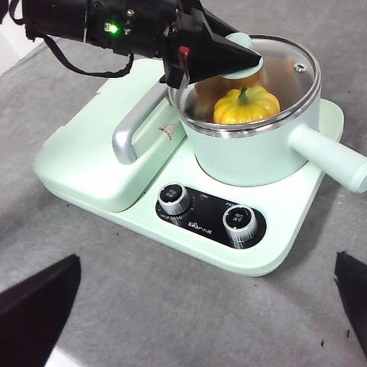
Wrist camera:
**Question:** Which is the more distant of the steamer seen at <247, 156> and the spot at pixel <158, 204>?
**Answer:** the spot at pixel <158, 204>

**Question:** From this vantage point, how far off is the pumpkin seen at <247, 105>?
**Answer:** 15.5 in

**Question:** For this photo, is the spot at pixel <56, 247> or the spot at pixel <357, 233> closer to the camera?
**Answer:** the spot at pixel <357, 233>

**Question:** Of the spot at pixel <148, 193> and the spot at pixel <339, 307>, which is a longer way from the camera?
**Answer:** the spot at pixel <148, 193>

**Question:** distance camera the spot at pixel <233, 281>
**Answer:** 14.9 in

